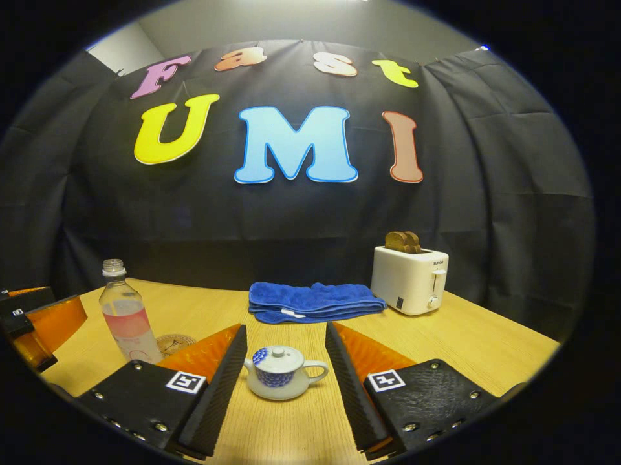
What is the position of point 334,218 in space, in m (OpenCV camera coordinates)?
(0.076, -0.050, 0.658)

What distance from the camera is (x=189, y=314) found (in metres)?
0.408

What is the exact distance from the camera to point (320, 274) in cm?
66.6

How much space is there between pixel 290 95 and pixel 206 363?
88.9 cm

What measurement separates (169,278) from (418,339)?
2.530 ft

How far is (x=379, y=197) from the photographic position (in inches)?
26.79

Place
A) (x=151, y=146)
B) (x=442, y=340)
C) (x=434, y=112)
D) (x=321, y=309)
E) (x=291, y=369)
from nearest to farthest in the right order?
(x=291, y=369) < (x=442, y=340) < (x=321, y=309) < (x=151, y=146) < (x=434, y=112)

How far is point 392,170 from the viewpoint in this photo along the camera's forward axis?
68.6cm

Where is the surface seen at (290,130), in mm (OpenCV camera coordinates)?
(-60, -398, 633)

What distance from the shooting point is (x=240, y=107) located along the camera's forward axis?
0.612 m

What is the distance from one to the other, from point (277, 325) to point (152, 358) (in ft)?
0.935

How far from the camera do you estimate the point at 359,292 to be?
57.2 cm

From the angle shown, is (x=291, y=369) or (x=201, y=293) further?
(x=201, y=293)

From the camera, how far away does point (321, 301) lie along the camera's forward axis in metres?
0.494

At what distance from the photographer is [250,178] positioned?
0.619 m

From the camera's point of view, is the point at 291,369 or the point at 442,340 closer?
the point at 291,369

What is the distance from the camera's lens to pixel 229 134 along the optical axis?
1.989 ft

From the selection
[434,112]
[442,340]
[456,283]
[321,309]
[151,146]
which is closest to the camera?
[442,340]

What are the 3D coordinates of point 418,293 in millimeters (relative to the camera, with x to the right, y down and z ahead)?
(259, 158, 421)

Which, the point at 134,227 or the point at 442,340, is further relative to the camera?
the point at 134,227

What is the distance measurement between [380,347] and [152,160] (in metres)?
0.803

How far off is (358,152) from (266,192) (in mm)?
352

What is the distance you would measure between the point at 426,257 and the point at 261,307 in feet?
1.364
